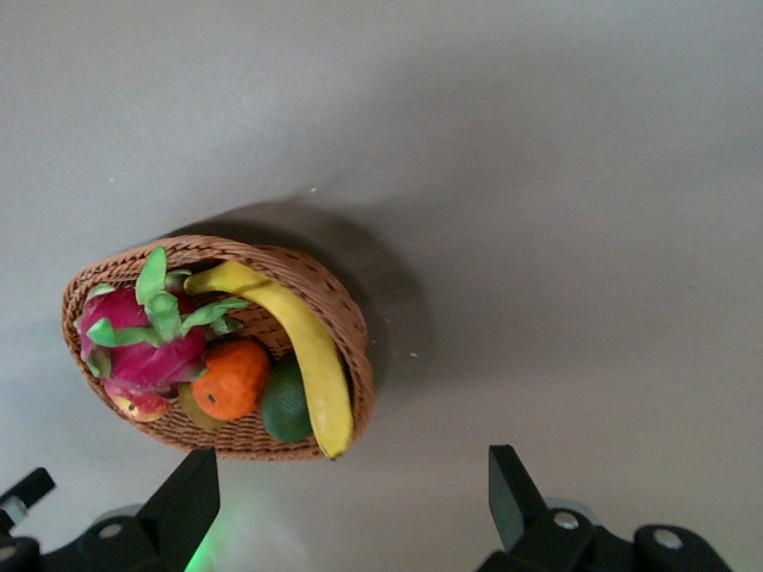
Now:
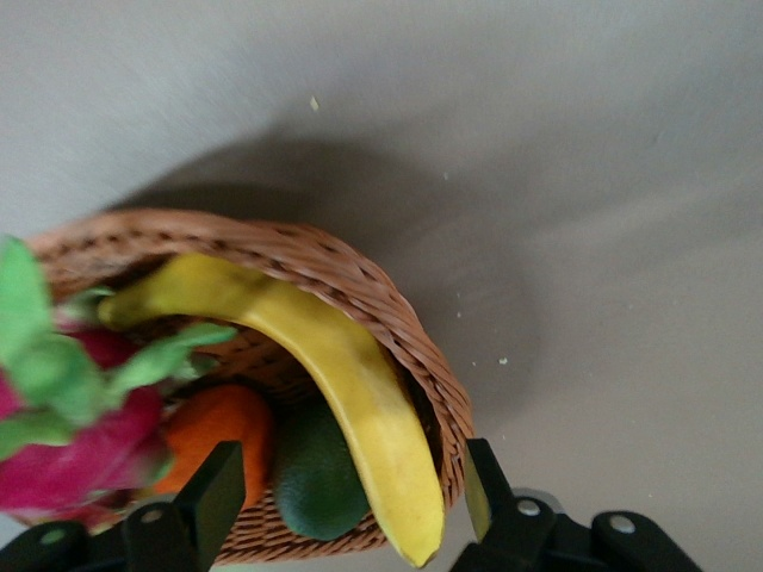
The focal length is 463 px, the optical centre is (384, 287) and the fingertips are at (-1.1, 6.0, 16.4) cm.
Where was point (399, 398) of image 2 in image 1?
[334, 359]
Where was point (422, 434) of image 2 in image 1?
[345, 382]
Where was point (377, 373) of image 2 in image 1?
[324, 343]
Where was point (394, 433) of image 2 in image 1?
[327, 377]
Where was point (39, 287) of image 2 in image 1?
[164, 268]
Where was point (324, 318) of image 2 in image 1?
[299, 307]
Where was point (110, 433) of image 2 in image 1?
[176, 349]
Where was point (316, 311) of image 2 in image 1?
[295, 303]
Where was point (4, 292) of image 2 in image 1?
[149, 268]
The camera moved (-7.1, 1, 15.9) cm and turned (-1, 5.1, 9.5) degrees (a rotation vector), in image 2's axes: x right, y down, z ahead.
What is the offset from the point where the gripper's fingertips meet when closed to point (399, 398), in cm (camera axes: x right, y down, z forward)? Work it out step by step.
In image 1: (334, 359)
Lens distortion: small
Without the rotation = (334, 359) rotated by (1, -5.1, -9.5) degrees = (304, 362)
Disparity in x = 304 − 399 = -95 px
Pixels from centre = 304 − 384 = -80 px
Depth = (focal length × move right − pixels from centre × move ahead) ÷ disparity = (463 × (-7.1) − (-80) × 15.9) ÷ (-95) = (-3287.3 − (-1272)) ÷ (-95) = -2015.3 ÷ (-95) = 21.2 cm
Right of the camera = (x − centre x) × depth ÷ focal length = (399 − 384) × 21.2 ÷ 463 = 0.7 cm
Down from the camera = (y − centre y) × depth ÷ focal length = (398 − 287) × 21.2 ÷ 463 = 5.1 cm
From the fingertips = (right, down, depth) − fingertips = (0.7, 5.1, 21.2) − (-1.1, 6.0, 16.4) = (1.8, -0.9, 4.8) cm
Would the fingertips close on that exact spot? no
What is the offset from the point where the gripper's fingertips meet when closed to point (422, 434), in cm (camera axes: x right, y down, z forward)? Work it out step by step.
In image 1: (345, 382)
Lens distortion: small
Without the rotation = (345, 382) rotated by (1, -5.1, -9.5) degrees = (319, 383)
Disparity in x = 319 − 422 = -103 px
Pixels from centre = 319 − 384 = -65 px
Depth = (focal length × move right − pixels from centre × move ahead) ÷ disparity = (463 × (-7.1) − (-65) × 15.9) ÷ (-103) = (-3287.3 − (-1033.5)) ÷ (-103) = -2253.8 ÷ (-103) = 21.9 cm
Right of the camera = (x − centre x) × depth ÷ focal length = (422 − 384) × 21.9 ÷ 463 = 1.8 cm
Down from the camera = (y − centre y) × depth ÷ focal length = (434 − 287) × 21.9 ÷ 463 = 7.0 cm
From the fingertips = (right, down, depth) − fingertips = (1.8, 7.0, 21.9) − (-1.1, 6.0, 16.4) = (2.9, 1.0, 5.5) cm
Would the fingertips close on that exact spot? no
